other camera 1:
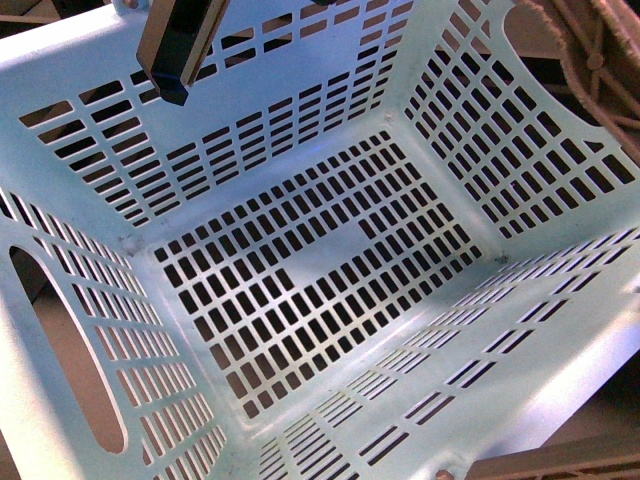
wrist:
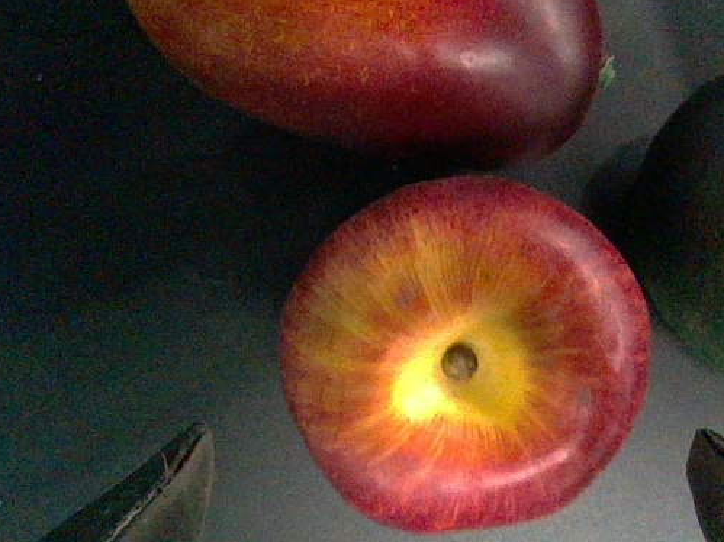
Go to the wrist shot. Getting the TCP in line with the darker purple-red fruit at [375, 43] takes 1 cm left and 6 cm up.
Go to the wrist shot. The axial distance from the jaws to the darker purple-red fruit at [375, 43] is 3 cm.
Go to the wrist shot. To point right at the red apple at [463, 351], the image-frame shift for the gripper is up.
